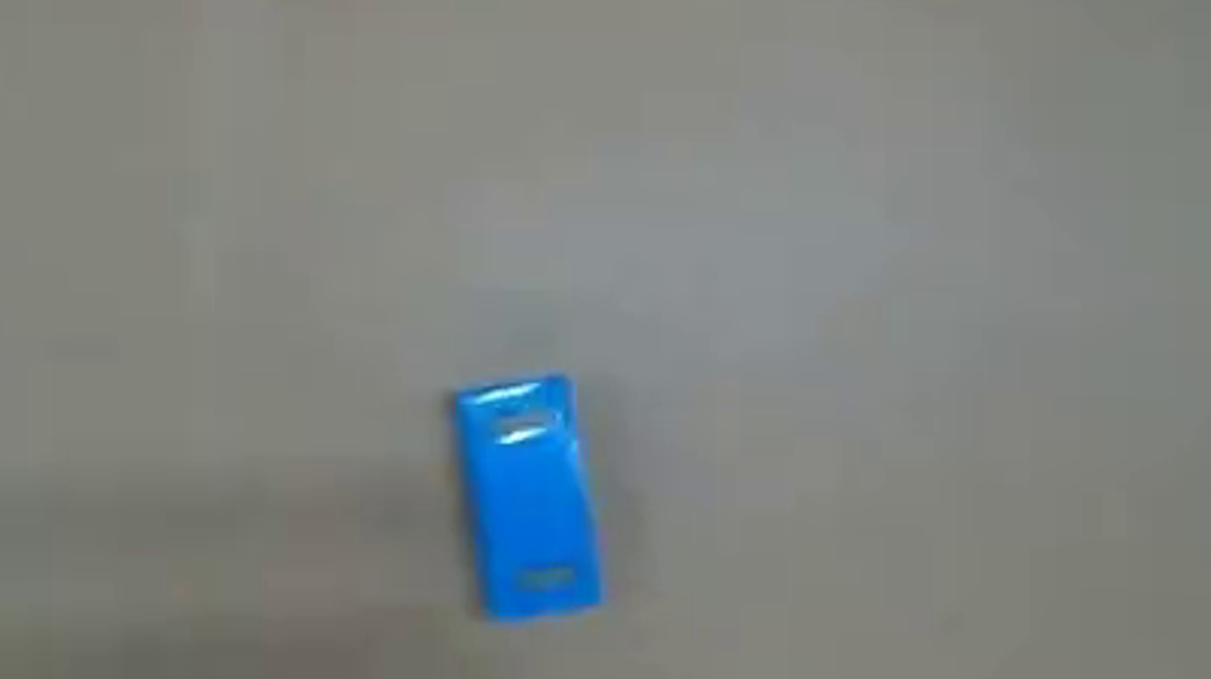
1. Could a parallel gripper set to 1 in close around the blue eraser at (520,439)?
No
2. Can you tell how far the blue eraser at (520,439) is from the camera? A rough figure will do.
0.54 m
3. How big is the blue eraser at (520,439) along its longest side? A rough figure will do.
0.11 m
